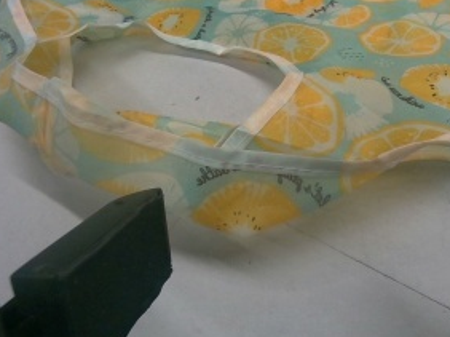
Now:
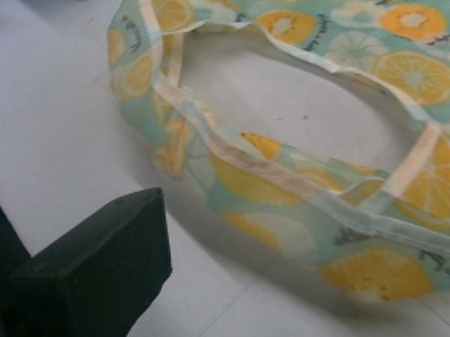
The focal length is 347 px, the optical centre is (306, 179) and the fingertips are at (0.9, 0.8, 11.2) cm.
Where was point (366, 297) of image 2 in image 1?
[240, 231]
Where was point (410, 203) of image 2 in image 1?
[269, 138]
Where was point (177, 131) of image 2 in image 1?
[43, 114]
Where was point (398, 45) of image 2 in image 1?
[277, 20]
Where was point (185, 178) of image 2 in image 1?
[57, 157]
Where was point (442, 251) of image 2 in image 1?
[297, 171]
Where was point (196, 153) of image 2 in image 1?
[60, 129]
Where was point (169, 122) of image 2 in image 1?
[34, 107]
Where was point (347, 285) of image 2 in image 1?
[220, 223]
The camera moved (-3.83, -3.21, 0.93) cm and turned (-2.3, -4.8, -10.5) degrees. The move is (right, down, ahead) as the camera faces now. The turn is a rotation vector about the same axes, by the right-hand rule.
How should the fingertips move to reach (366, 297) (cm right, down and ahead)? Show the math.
Same point in image 1: (240, 231)
Lens distortion: small
Without the rotation = (240, 231) rotated by (2.3, 4.8, 10.5) degrees = (263, 206)
Shift in x = 263 - 366 = -103 px
Pixels from centre = 263 - 306 = -43 px
Depth = (focal length × move right - pixels from centre × move ahead) / shift = (347 × (-3.83) - (-43) × 0.93) / (-103) = (-1329.01 - (-39.99)) / (-103) = -1289.02 / (-103) = 12.5 cm
Right of the camera = (x - centre x) × depth / focal length = (366 - 306) × 12.5 / 347 = 2.2 cm
Down from the camera = (y - centre y) × depth / focal length = (297 - 179) × 12.5 / 347 = 4.3 cm
Offset = (right, down, depth) - fingertips = (2.2, 4.3, 12.5) - (0.9, 0.8, 11.2) = (1.3, 3.5, 1.3) cm
Between the fingers? no
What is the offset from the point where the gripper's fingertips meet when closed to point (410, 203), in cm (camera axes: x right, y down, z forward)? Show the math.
Same point in image 1: (269, 138)
Lens distortion: small
Without the rotation = (269, 138) rotated by (2.3, 4.8, 10.5) degrees = (307, 121)
Shift in x = 307 - 410 = -103 px
Pixels from centre = 307 - 306 = 1 px
Depth = (focal length × move right - pixels from centre × move ahead) / shift = (347 × (-3.83) - 1 × 0.93) / (-103) = (-1329.01 - 0.93) / (-103) = -1329.94 / (-103) = 12.9 cm
Right of the camera = (x - centre x) × depth / focal length = (410 - 306) × 12.9 / 347 = 3.9 cm
Down from the camera = (y - centre y) × depth / focal length = (203 - 179) × 12.9 / 347 = 0.9 cm
Offset = (right, down, depth) - fingertips = (3.9, 0.9, 12.9) - (0.9, 0.8, 11.2) = (3.0, 0.1, 1.7) cm
Between the fingers? no
